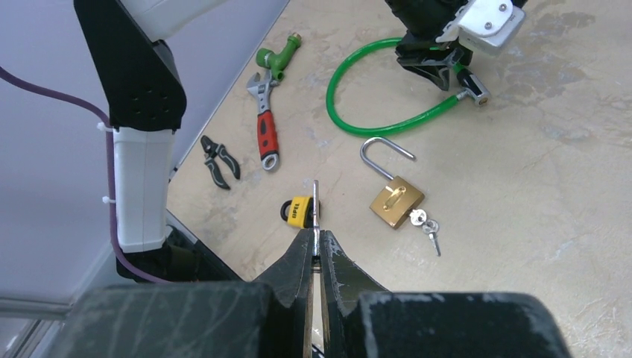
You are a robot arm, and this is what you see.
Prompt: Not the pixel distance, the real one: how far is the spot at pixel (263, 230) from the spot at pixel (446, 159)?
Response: 11.6 in.

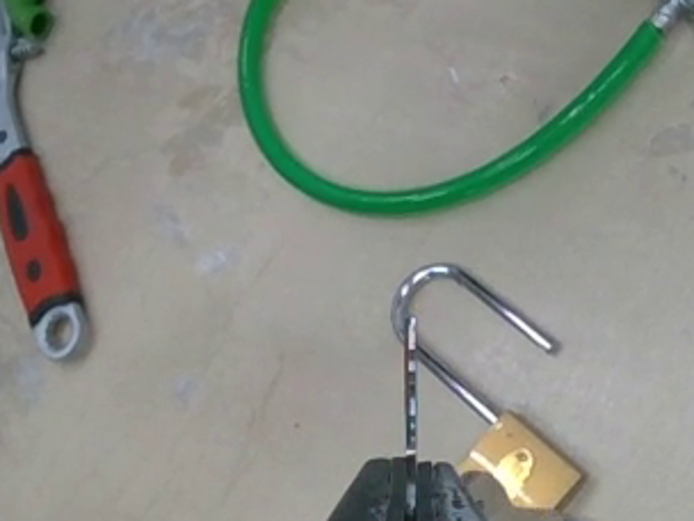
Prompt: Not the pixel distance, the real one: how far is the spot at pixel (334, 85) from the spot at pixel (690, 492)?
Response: 10.7 in.

